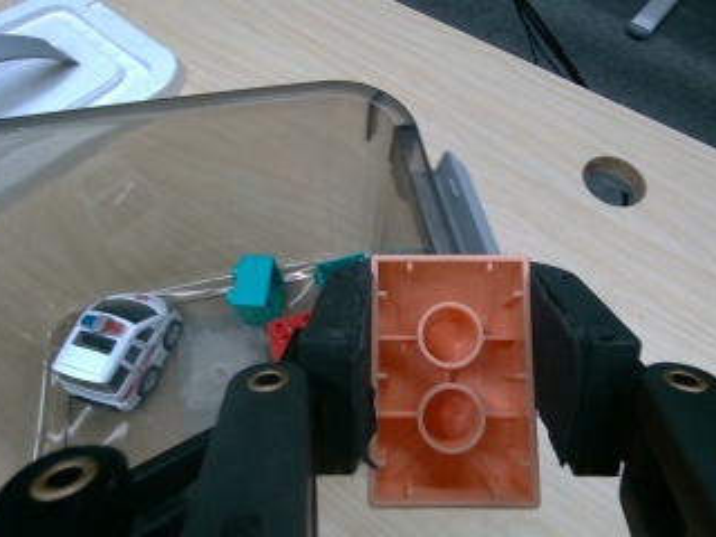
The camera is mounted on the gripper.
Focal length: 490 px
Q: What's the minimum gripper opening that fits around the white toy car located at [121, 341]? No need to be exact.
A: Maybe 0.05 meters.
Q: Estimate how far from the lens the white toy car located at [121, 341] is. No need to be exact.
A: Roughly 0.25 meters from the viewpoint.
